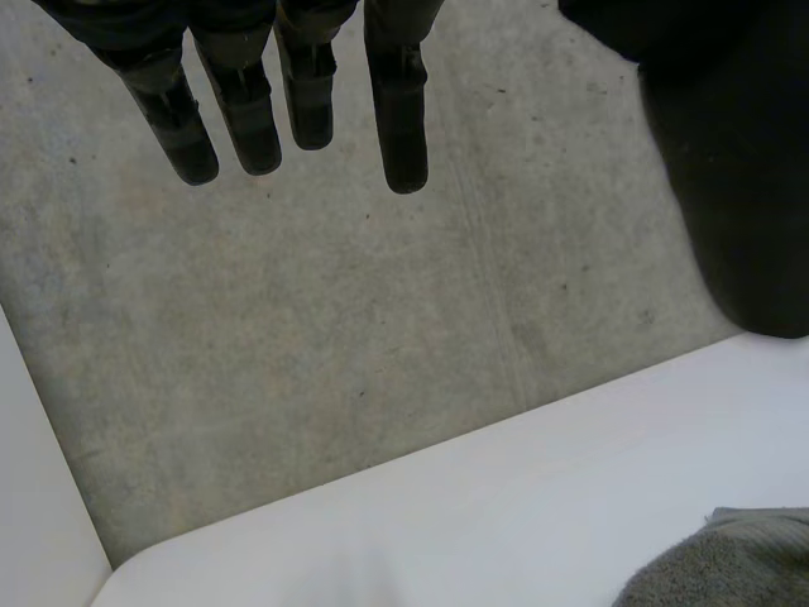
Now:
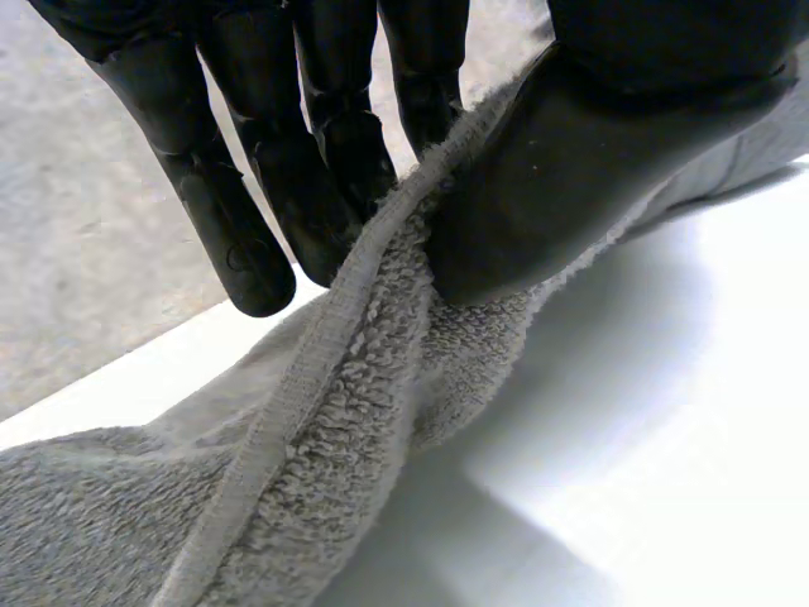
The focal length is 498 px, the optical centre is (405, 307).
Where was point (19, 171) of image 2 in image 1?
[357, 302]
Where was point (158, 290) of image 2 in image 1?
[430, 409]
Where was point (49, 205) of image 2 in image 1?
[370, 330]
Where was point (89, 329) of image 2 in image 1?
[372, 432]
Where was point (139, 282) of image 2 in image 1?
[417, 400]
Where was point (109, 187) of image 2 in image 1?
[414, 320]
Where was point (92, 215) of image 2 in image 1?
[397, 341]
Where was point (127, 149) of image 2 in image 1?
[434, 291]
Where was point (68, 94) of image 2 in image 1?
[404, 246]
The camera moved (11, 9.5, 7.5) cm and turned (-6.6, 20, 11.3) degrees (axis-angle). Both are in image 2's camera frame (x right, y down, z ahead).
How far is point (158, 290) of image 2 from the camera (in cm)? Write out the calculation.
Same point in image 1: (430, 409)
Lens distortion: small
Without the rotation = (430, 409) rotated by (6.6, -20, -11.3) degrees = (268, 363)
Shift in x = 268 - 158 = 110 px
Pixels from centre = 268 - 405 = -137 px
Depth = (focal length * move right - pixels from centre * move ahead) / shift = (498 * 11 - (-137) * 7.5) / 110 = (5478 - (-1027.5)) / 110 = 6505.5 / 110 = 59.1 cm
